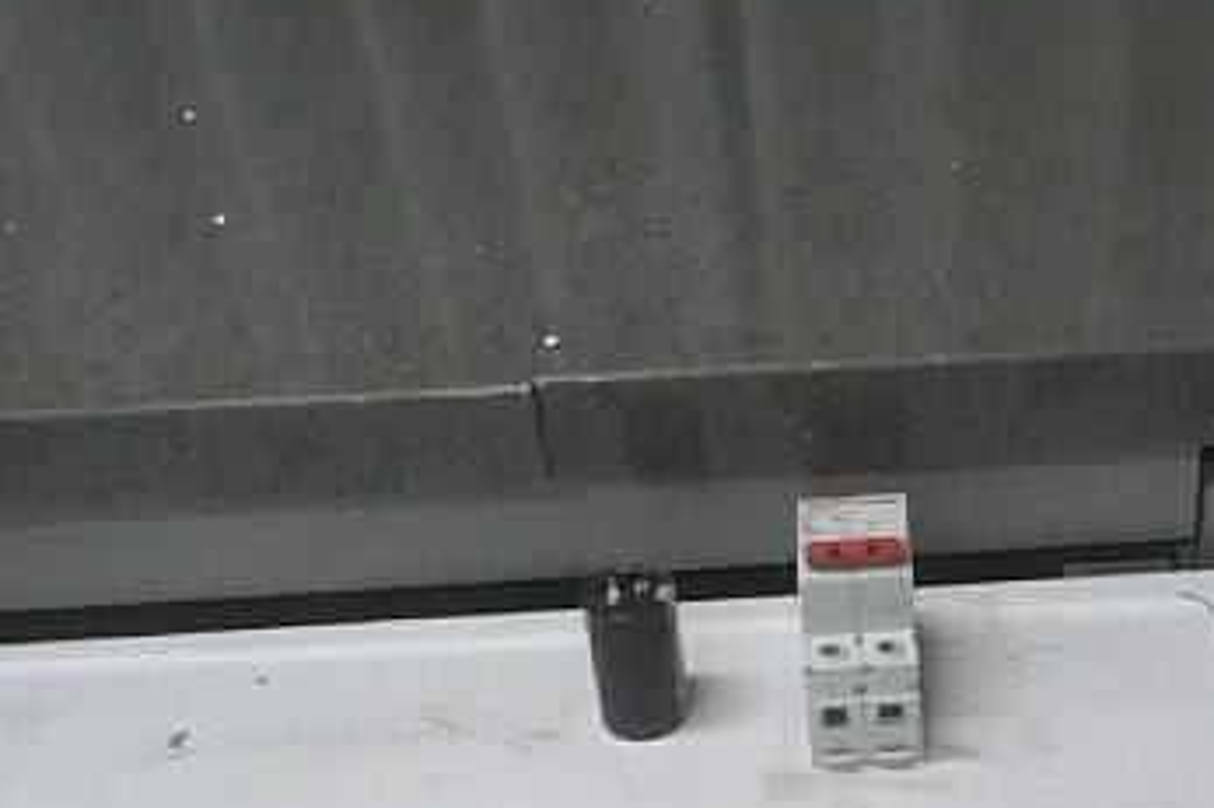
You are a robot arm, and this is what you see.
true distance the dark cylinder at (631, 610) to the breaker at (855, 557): 74 mm
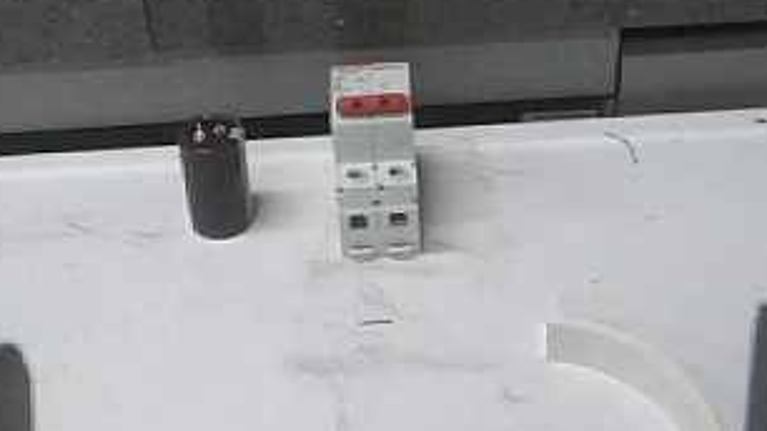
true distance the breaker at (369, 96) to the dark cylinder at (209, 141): 74 mm
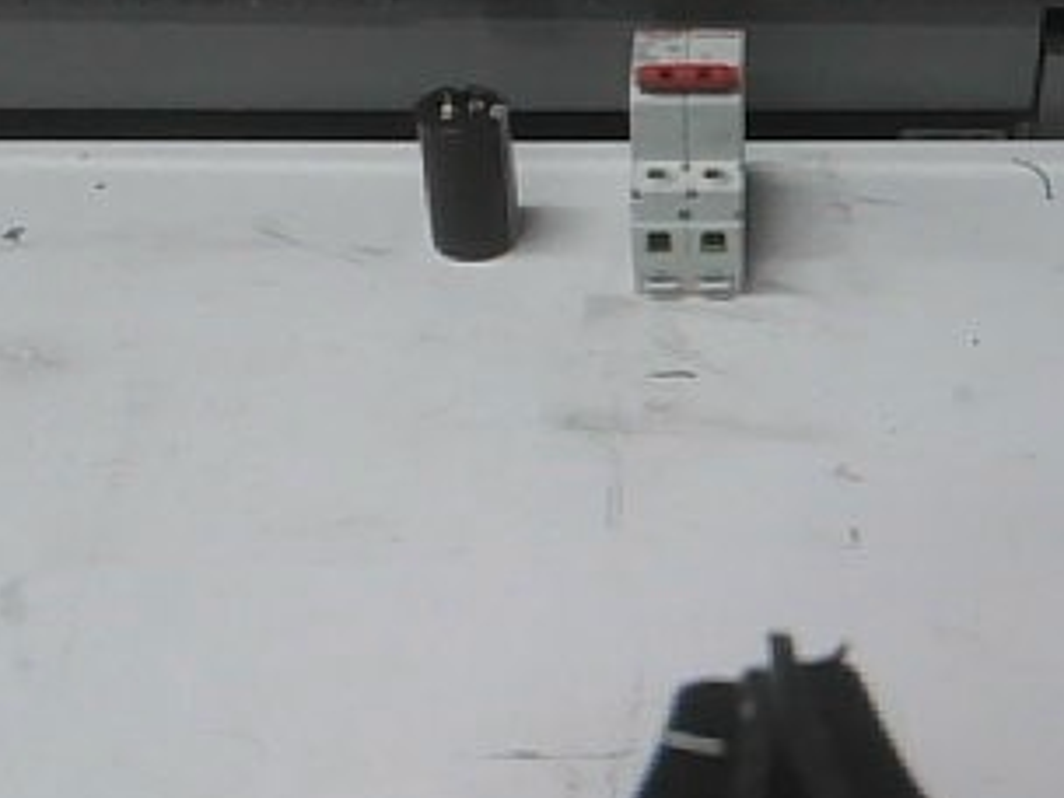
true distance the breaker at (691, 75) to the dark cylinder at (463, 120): 76 mm
